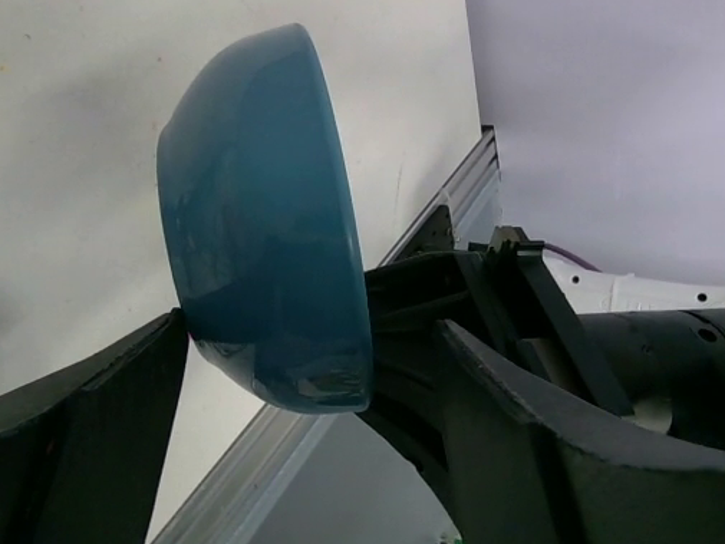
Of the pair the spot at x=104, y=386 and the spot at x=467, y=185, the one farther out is the spot at x=467, y=185.
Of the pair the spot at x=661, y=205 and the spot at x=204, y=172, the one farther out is the spot at x=661, y=205.
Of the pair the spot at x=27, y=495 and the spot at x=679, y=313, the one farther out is the spot at x=679, y=313.
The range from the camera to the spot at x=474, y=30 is 0.76 m.
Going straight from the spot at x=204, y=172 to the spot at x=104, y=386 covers 0.05 m.
